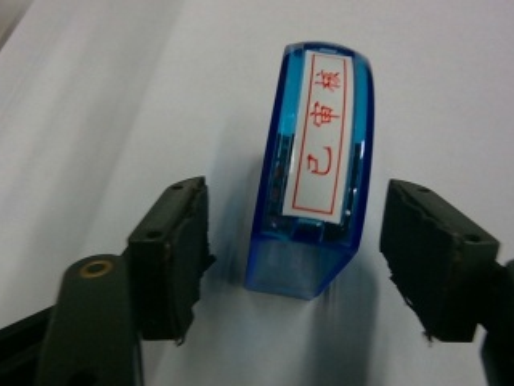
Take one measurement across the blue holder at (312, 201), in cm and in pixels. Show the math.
Physical size ≈ 1.9 cm
Opposite edges: (264, 162), (367, 179)
Size in pixels = √((367 - 264)² + (179 - 162)²) = 104 px
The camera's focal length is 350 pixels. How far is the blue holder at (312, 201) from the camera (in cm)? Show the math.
Depth = focal length · physical size / size in pixels = 350 · 1.9 / 104 = 6.4 cm
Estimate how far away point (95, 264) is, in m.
0.064
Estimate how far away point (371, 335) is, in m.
0.105
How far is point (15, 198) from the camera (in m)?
0.117
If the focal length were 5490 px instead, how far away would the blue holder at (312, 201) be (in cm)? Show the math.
Depth = focal length · physical size / size in pixels = 5490 · 1.9 / 104 = 100.3 cm
